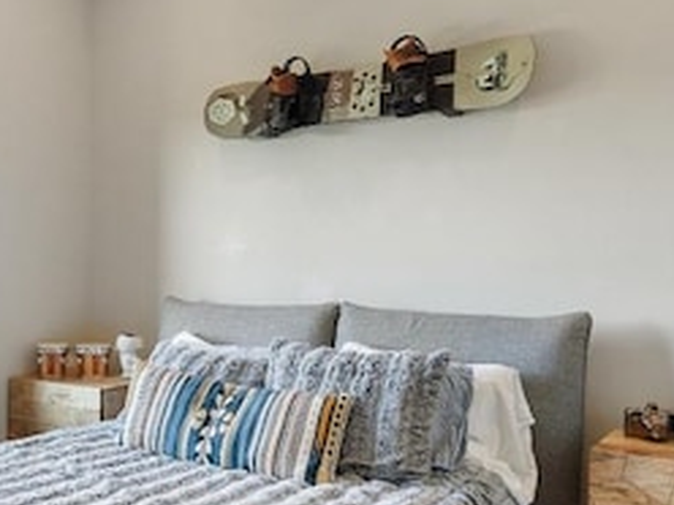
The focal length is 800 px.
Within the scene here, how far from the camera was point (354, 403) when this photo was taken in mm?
2501

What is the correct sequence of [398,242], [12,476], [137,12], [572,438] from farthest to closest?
[137,12] → [398,242] → [572,438] → [12,476]

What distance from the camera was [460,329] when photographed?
9.70 ft

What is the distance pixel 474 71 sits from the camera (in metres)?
3.08

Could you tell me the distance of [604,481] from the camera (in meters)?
2.54

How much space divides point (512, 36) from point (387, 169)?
647 millimetres

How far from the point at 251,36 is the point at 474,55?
1.06 m

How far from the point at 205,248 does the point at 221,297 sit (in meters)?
0.25

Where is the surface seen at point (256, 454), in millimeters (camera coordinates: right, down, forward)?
(-249, 614, 2385)

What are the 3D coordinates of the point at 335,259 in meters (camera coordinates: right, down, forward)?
(-0.03, 0.03, 3.42)

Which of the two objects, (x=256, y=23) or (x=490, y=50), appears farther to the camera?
(x=256, y=23)

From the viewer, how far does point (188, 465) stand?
2419 mm

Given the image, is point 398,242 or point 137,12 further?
point 137,12

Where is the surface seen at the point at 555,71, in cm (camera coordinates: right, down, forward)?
(73, -63, 308)

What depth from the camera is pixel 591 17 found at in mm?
3034

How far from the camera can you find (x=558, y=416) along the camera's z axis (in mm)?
2790

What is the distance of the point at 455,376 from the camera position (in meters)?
2.63

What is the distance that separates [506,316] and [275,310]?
34.0 inches

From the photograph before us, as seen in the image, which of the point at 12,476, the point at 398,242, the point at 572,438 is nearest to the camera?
the point at 12,476

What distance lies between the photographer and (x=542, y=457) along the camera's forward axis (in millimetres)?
2786

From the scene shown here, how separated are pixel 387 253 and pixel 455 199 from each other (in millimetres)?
335

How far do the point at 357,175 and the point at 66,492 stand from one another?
1845 millimetres
